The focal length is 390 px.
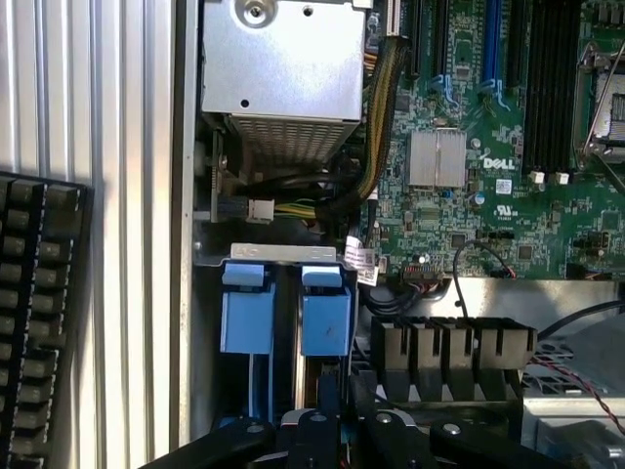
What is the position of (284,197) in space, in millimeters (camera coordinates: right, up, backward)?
(-16, 24, -228)

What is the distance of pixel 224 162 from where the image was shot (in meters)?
0.175

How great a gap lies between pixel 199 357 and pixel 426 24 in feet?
0.936

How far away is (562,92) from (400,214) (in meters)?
0.161

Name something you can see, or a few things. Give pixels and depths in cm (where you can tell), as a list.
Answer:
- white tag [359,261]
- motherboard [489,147]: 30.2 cm
- small silver heatsink [437,157]: 29.2 cm
- black keyboard [38,314]: 27.6 cm

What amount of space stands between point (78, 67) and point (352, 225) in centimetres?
24.8

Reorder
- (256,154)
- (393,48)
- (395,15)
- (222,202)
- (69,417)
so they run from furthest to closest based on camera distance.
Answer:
(69,417)
(395,15)
(256,154)
(393,48)
(222,202)

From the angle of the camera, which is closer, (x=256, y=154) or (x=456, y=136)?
(x=256, y=154)

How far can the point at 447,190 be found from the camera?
301mm

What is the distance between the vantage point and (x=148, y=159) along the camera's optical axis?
1.008 feet

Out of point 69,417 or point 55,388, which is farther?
point 69,417

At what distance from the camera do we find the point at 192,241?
14.6cm

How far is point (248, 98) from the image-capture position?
147 mm

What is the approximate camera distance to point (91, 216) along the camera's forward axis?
11.83 inches

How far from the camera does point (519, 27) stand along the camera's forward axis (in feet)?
0.968

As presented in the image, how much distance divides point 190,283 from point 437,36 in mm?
267

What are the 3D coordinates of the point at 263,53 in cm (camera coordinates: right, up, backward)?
(-1.9, 7.1, -14.6)

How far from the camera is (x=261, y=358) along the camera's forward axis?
0.642 feet
